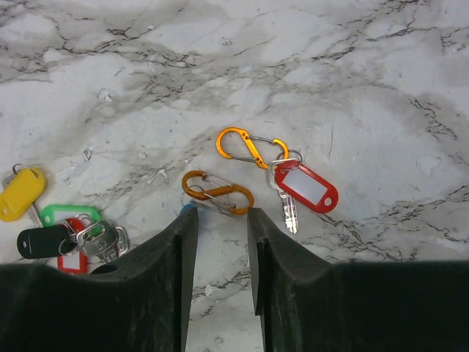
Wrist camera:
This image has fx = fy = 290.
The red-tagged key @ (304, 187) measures 0.022 m across.
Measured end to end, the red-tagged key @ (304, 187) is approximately 0.049 m.
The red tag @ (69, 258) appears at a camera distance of 0.209 m.
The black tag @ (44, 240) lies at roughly 0.204 m from the camera.
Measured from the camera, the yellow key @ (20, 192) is 0.208 m away.
